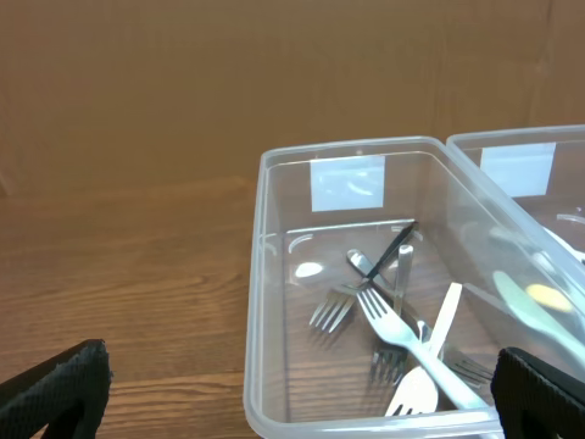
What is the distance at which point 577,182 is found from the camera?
1.422 feet

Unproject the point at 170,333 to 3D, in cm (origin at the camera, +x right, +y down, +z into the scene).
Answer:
(-10.4, 9.7, 33.9)

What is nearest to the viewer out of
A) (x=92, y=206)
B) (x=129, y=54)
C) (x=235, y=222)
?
(x=235, y=222)

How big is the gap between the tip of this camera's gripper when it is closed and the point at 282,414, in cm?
17.4

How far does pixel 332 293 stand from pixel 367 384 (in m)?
0.092

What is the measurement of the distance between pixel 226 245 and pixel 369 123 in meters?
0.293

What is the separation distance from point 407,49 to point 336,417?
1.564 ft

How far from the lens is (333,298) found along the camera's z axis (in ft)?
1.151

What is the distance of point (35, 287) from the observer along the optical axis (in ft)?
1.352

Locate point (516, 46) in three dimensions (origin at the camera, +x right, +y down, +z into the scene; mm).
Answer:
(312, -241, 540)

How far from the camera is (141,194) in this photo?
1.936 feet

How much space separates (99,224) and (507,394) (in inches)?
20.78

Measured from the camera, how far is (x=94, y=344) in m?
0.091

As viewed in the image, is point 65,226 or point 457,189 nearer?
point 457,189

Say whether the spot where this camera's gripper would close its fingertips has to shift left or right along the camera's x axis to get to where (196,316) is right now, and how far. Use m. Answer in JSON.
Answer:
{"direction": "left", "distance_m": 0.087}

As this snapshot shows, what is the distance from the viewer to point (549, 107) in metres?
0.587

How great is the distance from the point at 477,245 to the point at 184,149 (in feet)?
1.428

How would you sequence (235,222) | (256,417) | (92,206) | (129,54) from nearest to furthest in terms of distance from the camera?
(256,417), (235,222), (129,54), (92,206)

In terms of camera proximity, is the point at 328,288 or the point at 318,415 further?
the point at 328,288

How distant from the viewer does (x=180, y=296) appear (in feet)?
1.247

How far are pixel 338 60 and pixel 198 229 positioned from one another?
29.7 centimetres

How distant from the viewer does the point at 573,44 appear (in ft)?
1.774

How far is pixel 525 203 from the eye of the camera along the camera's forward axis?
448 millimetres

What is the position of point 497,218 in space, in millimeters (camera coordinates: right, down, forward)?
(154, 0, 291)

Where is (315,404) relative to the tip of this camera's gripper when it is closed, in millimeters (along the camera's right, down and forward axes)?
(14, 92, 173)

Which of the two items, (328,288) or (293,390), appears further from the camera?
(328,288)

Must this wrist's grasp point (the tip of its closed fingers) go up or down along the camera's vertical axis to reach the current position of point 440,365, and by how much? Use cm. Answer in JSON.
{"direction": "down", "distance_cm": 6.5}
